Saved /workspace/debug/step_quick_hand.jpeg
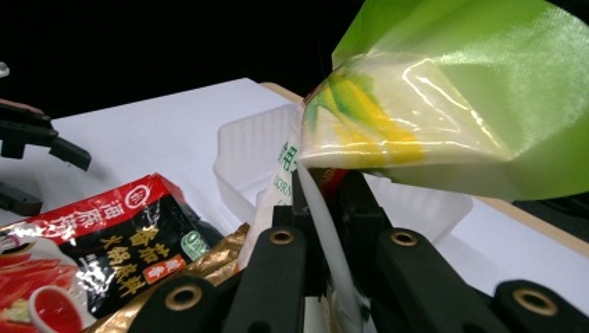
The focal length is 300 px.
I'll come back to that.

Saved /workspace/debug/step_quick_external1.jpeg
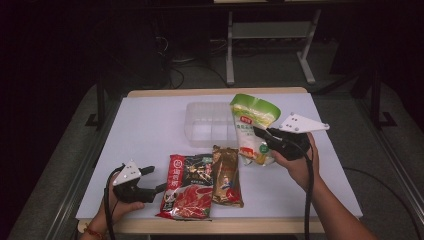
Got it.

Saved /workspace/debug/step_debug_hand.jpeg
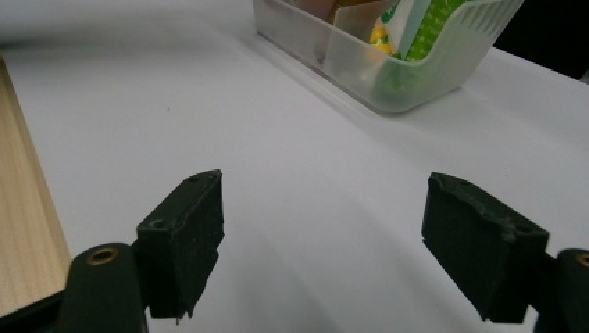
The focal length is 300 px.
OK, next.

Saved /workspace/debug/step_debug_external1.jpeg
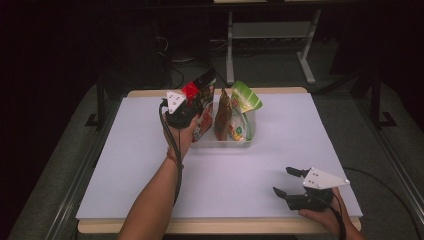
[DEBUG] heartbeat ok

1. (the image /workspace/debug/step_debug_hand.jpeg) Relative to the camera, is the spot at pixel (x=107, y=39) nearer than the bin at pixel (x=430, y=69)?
no
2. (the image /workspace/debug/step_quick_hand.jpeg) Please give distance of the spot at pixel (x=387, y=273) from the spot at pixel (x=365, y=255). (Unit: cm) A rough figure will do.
1
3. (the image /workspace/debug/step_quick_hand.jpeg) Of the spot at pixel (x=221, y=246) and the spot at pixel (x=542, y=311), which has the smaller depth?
spot at pixel (x=542, y=311)
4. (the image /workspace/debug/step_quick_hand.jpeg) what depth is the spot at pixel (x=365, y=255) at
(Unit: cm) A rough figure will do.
7
